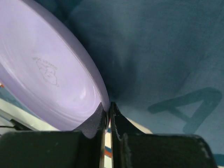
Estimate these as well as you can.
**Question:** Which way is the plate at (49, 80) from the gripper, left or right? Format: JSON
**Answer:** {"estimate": "left"}

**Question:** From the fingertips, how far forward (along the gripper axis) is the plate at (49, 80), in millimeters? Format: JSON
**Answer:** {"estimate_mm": 41}

